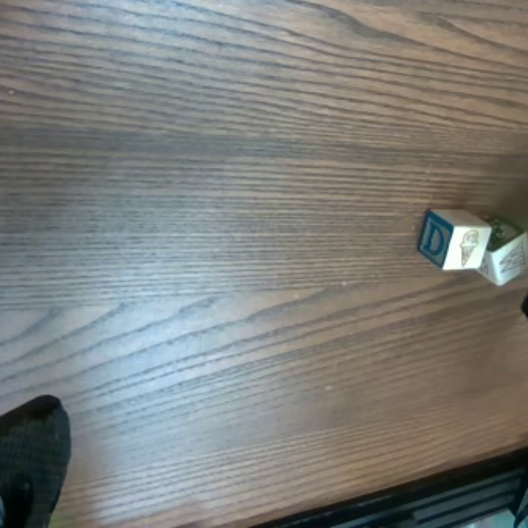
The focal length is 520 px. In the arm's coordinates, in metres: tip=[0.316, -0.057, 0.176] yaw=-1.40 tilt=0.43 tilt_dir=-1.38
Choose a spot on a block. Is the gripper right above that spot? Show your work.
Block: at (457, 232)
Where the gripper would land: (166, 159)
Offset right in the image ≈ 0.157 m
Offset up in the image ≈ -0.054 m
Image right, in the arm's axes = (cos(yaw), sin(yaw)) = (cos(-1.40), sin(-1.40)) = (0.170, -0.985)
Image up, in the arm's axes = (-sin(yaw), cos(yaw)) = (0.985, 0.170)
Move = offset right × image right + offset up × image up = 0.157 × (0.170, -0.985) + (-0.054) × (0.985, 0.170) = (-0.026, -0.164) m
New position = tip + move = (0.316, -0.057) + (-0.026, -0.164) = (0.290, -0.221) m
Length of the move = √((-0.026)² + (-0.164)²) = 0.166 m
Lined up (within 0.02 m)? 0.166 ≥ 0.02, so no
